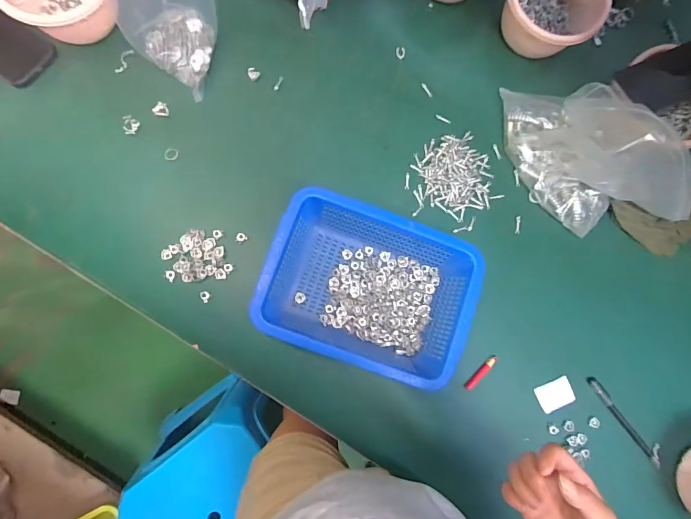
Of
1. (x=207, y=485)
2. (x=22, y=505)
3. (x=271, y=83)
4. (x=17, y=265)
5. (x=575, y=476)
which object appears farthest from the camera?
(x=17, y=265)

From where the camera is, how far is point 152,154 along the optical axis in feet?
1.873

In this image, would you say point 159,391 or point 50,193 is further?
point 159,391

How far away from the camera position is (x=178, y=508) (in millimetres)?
748

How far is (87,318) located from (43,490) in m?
0.416

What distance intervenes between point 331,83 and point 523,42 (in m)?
0.294

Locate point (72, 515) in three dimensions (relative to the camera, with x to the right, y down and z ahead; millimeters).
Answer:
(-639, 597, 927)

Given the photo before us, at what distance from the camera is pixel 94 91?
1.879ft

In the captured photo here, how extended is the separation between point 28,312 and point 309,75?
3.470 feet

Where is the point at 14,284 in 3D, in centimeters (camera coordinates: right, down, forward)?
(-90.7, 7.0, 108.6)

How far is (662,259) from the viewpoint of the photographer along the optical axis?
0.635 m

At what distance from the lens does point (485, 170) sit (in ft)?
2.022

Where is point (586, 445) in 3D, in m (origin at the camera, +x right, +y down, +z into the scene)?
(0.352, 0.273, 0.580)

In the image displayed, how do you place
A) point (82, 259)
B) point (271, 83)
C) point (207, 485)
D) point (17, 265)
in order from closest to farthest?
1. point (82, 259)
2. point (271, 83)
3. point (207, 485)
4. point (17, 265)

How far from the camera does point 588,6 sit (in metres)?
0.585

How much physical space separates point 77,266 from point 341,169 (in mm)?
393

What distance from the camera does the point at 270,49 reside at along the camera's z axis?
61.0cm

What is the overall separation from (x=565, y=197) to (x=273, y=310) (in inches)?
18.36

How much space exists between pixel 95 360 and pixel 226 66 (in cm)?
94.4

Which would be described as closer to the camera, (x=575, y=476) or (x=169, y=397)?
(x=575, y=476)

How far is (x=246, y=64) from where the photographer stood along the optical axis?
1.969ft

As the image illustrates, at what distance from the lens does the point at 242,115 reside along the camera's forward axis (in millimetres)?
597

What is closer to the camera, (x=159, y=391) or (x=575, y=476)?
(x=575, y=476)
